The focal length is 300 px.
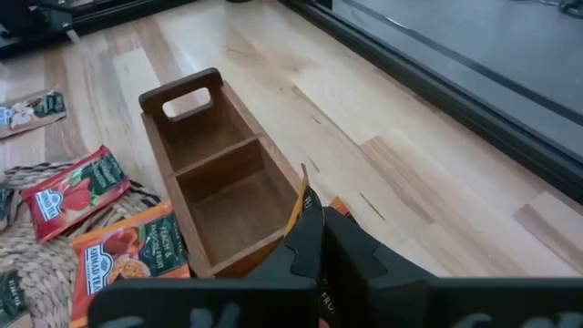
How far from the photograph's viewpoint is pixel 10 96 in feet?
1.207

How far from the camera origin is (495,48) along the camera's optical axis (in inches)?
71.32

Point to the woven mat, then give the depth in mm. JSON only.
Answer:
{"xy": [37, 272], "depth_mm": 210}

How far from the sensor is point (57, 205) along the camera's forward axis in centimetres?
23.7

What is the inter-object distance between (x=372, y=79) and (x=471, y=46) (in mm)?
1967

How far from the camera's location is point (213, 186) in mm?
228

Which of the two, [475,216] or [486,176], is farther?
[486,176]

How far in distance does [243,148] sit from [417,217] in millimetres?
139

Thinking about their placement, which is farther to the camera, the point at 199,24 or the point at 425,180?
the point at 199,24

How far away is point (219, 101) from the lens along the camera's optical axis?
268mm

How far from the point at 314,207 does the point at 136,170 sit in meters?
0.227

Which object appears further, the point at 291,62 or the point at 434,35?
the point at 434,35

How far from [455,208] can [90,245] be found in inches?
10.66

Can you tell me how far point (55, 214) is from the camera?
0.233 m

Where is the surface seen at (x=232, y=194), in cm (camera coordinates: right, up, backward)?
(-4.7, -2.2, -23.6)

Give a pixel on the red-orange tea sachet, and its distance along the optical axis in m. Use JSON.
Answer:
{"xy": [127, 255], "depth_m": 0.205}

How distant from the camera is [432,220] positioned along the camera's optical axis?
21.8 centimetres

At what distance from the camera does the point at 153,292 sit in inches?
1.41

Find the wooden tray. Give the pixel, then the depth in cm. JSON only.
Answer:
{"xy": [219, 182], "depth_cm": 22.9}

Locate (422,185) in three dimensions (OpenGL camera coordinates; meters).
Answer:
(0.105, -0.015, -0.237)
